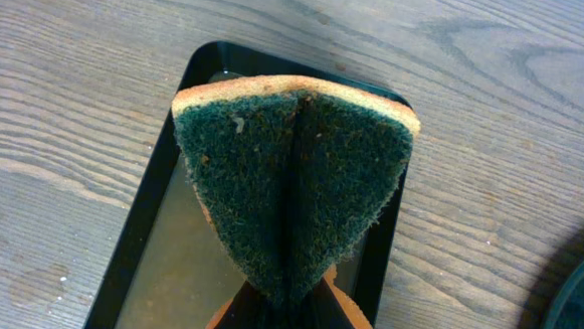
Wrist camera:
Find the distance between the spot at (214, 28) and the camera.
a) 0.076 metres b) 0.312 metres c) 0.154 metres
b

Find the distance between the spot at (544, 218) and the camera.
a) 0.521 metres b) 0.303 metres c) 0.176 metres
b

Find the distance between the spot at (485, 103) and the camera.
a) 0.588 metres b) 0.324 metres
b

Find the distance between the spot at (535, 288) and the camera.
a) 0.552 metres b) 2.035 metres c) 1.059 metres d) 0.287 metres
d

Find the distance between the spot at (270, 32) and the camera.
a) 0.318 metres b) 0.221 metres
a

Find the distance between the spot at (212, 56) and the camera.
a) 0.276 metres b) 0.137 metres c) 0.556 metres d) 1.119 metres
a

Range to the spot at (23, 13)?
a) 0.295 metres b) 0.519 metres c) 0.168 metres
a

What distance separates the spot at (485, 103) from the spot at (270, 32)?
a) 0.139 metres b) 0.222 metres
b

